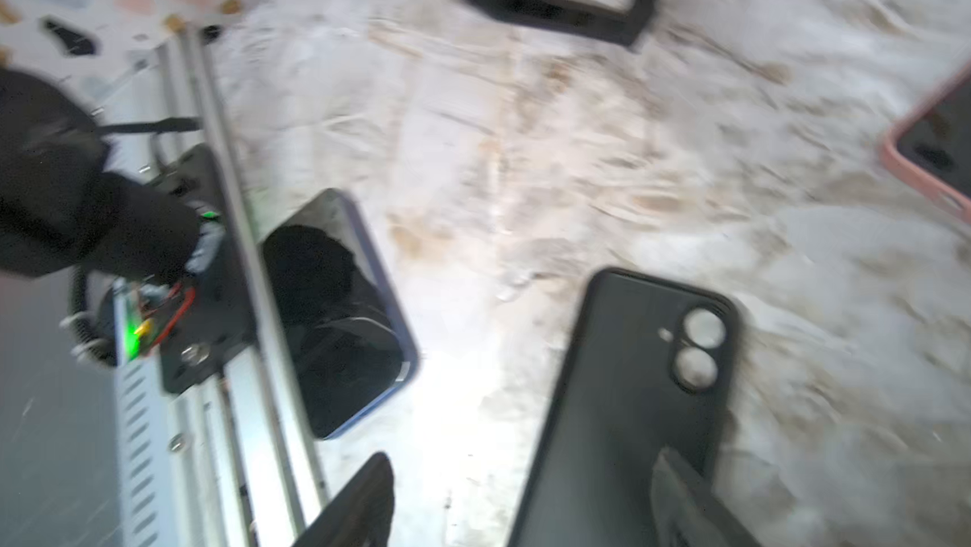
If the robot turned its wrist camera as little as possible so that the bare dark phone located at (334, 316) just slipped out of view, would it turn right or left?
(a) left (b) right
Answer: b
From the wrist camera's view, if the gripper slides right, is it moving toward or away from the bare dark phone located at (334, 316)?
(a) away from (b) toward
Answer: a
